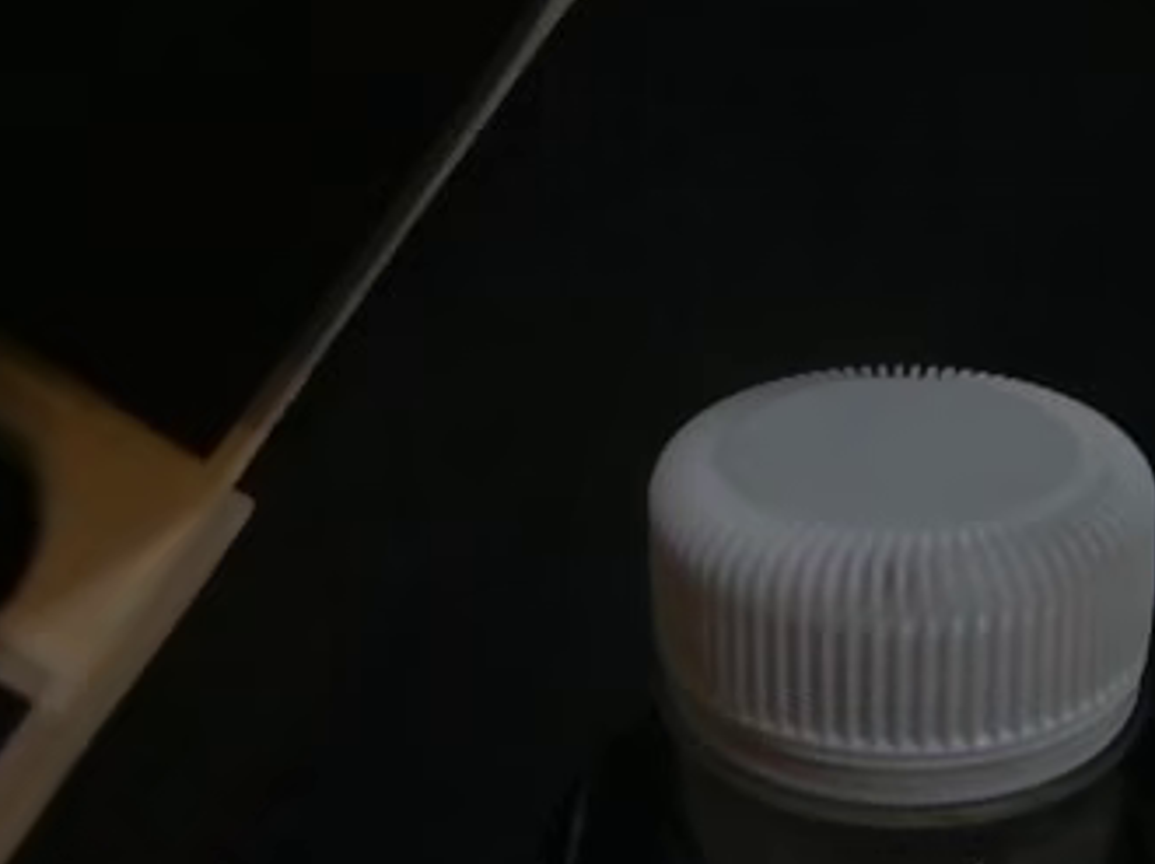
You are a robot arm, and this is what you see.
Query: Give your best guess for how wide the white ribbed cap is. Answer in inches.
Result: About 1.1 inches.
